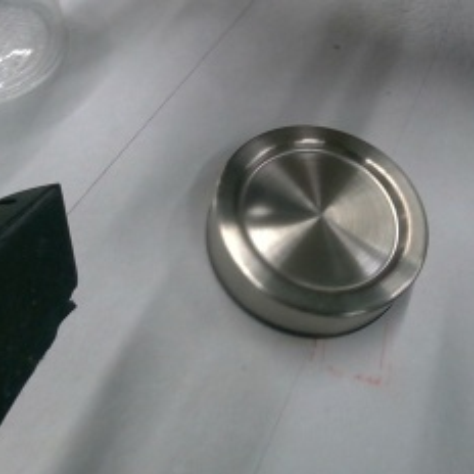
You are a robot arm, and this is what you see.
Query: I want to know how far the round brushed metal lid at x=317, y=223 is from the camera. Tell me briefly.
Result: Roughly 14.5 centimetres.
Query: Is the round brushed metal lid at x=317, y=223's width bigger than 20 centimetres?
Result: No
